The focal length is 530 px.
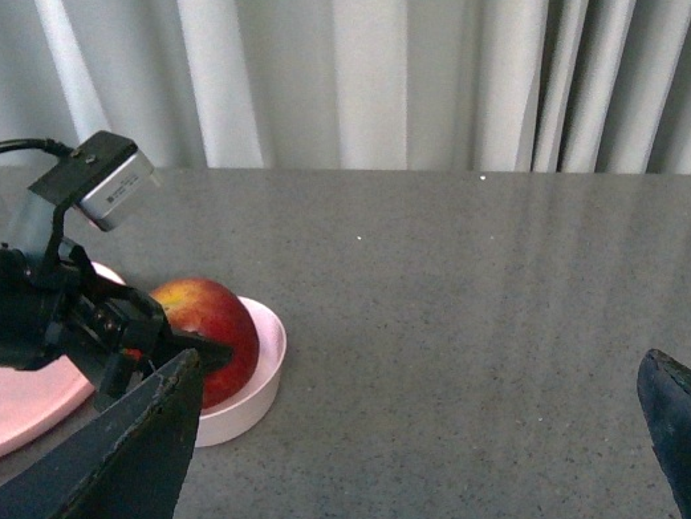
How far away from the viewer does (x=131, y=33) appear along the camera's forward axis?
0.65 m

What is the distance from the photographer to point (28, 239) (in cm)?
26.9

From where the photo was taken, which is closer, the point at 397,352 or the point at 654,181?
the point at 397,352

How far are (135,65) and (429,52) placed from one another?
0.37 m

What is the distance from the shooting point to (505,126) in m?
0.65

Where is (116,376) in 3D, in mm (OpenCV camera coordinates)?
(-120, 61, 285)

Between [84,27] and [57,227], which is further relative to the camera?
[84,27]

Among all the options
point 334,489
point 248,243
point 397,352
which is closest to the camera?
point 334,489

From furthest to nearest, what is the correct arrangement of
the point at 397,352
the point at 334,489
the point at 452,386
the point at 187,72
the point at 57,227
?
the point at 187,72 > the point at 397,352 > the point at 452,386 > the point at 334,489 > the point at 57,227

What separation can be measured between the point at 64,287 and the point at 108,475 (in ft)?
0.77

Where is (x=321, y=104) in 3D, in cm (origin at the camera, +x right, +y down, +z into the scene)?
(-3.1, -20.2, 68.5)

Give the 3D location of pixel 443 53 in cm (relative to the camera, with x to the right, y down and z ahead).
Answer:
(11.8, -24.7, 62.2)

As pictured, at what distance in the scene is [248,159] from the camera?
72.4 centimetres

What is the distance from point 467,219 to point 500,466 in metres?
0.31

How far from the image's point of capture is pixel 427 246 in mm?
551

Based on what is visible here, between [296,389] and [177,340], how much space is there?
0.362 ft

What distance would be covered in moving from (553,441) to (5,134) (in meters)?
0.78

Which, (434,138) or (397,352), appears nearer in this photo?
(397,352)

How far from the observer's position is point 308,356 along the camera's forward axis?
0.43 metres

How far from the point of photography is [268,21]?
0.64 meters

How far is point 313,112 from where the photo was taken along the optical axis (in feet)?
2.28

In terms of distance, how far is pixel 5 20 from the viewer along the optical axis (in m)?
0.67

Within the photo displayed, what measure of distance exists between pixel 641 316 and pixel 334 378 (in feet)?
0.90
